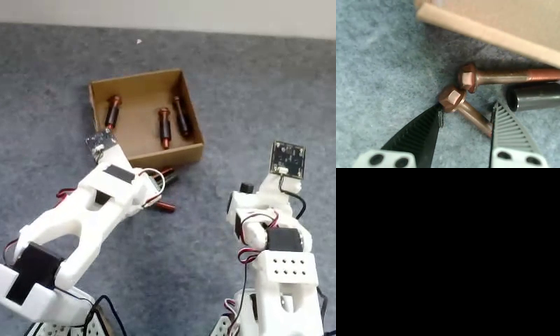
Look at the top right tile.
depth order the loose sleeve near column 534, row 96 vs the box near column 486, row 33 - farther = loose sleeve
camera-to-bolt near column 452, row 99 distance (millimetres) = 109
estimated depth of the point at column 517, row 112 (millimetres) = 129
viewer distance to the point at column 420, row 154 (millimetres) = 83
more remote of the point at column 352, row 131 and the point at column 411, row 150 = point at column 352, row 131
sensor-to-point at column 435, row 136 distance (millimetres) = 111
the point at column 554, row 138 depth estimate (millimetres) = 141
